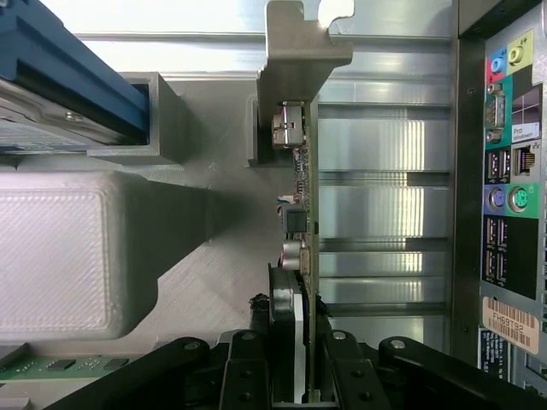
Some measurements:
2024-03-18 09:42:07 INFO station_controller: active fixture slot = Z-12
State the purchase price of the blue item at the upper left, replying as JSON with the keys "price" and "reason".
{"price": null, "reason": "The photo can't show what it cost."}
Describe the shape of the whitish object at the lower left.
Boxy with rounded corners
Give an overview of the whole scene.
A black gripper holds a circuit board with a metal bracket, seen edge-on, above a grey metal surface. To the right are a slotted metal panel and a group of computer ports, some of them brightly coloured. A blue item and a whitish boxy object sit on the left.
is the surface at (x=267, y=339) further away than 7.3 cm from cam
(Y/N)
Y.
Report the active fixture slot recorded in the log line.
The active fixture slot is Z-12.
